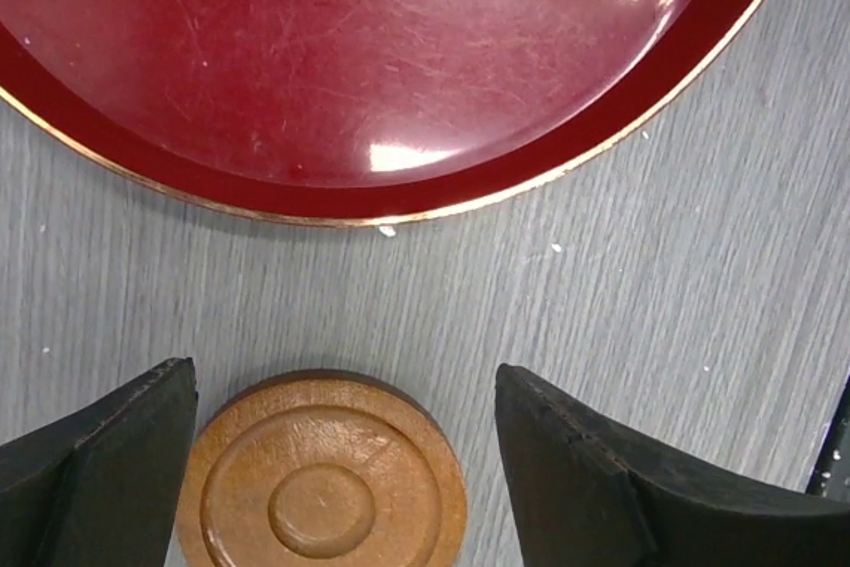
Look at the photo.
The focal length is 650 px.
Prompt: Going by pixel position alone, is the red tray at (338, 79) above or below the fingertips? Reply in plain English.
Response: The red tray at (338, 79) appears above the fingertips in the image.

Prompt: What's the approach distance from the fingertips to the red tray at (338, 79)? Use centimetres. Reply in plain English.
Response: Looking down the gripper's axis, the fingertips are behind the red tray at (338, 79) by 11 centimetres.

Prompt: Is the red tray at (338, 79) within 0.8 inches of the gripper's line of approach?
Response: Yes.

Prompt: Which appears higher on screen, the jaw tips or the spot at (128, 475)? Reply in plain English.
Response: The jaw tips are higher in the 2D image.

